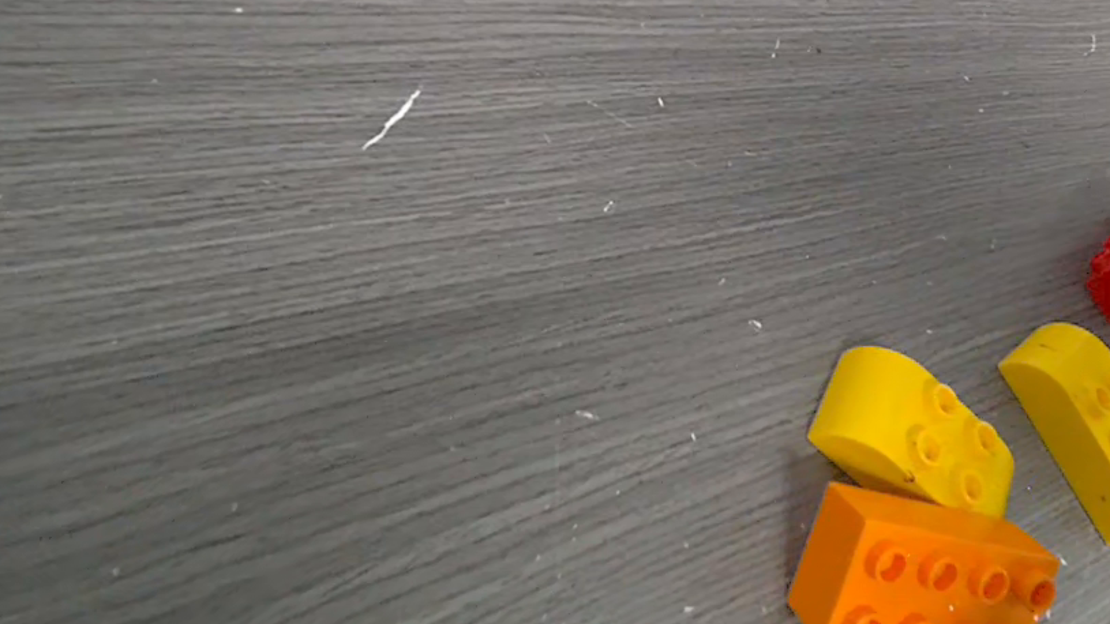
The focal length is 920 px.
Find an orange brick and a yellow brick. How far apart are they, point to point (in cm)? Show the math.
Orange brick: at (922, 581), depth ≈ 21.9 cm
Yellow brick: at (1076, 388), depth ≈ 29.3 cm
Difference across the image ≈ 7.6 cm
Depth difference = 29.3 − 21.9 = 7.4 cm
Straight-line distance = √(difference across the image² + depth difference²) = √(7.6² + 7.4²) = 10.6 cm
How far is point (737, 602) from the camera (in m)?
0.224
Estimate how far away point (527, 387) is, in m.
0.221
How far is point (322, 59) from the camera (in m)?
0.231
